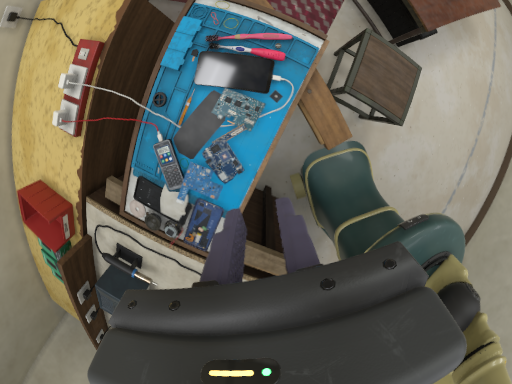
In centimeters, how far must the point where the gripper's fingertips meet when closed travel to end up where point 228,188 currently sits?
32.5

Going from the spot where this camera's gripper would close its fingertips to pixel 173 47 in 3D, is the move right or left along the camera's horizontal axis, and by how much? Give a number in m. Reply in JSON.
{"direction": "left", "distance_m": 0.179}

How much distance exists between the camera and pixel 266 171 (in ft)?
3.943

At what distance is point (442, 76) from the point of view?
854 mm

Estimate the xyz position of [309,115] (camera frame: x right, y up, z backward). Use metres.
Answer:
(0.118, 0.169, -0.422)

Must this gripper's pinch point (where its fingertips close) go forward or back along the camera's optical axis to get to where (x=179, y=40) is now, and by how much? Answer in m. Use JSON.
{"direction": "forward", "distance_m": 0.179}

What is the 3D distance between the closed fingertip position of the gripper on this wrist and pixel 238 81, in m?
0.324

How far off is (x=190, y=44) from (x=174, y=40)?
41mm

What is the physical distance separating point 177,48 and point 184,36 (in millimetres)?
31

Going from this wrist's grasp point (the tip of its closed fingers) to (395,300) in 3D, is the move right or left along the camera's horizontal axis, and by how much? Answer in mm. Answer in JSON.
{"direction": "right", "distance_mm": 33}

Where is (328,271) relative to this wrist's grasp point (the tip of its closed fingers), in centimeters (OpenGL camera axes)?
(1.9, -0.8, 9.4)

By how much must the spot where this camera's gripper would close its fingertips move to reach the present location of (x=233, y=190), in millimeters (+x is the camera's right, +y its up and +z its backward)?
(-55, 20, -318)

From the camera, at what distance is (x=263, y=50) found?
1.109ft

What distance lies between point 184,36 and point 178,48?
3.0 cm

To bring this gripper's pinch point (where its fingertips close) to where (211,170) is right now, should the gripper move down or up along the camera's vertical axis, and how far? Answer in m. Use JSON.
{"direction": "up", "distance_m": 0.065}

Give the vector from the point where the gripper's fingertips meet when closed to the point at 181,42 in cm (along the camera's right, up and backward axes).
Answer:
(-16.1, 33.3, -18.1)

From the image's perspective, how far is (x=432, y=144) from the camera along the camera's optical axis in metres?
1.057

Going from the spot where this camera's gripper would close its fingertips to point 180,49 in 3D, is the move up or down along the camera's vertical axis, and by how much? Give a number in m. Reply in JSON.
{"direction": "up", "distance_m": 0.318}

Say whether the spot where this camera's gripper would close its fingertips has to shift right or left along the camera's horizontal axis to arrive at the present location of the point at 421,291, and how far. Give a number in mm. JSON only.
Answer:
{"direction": "right", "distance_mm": 41}

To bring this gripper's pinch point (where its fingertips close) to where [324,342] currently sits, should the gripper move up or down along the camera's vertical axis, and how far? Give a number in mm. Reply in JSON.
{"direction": "down", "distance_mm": 18}
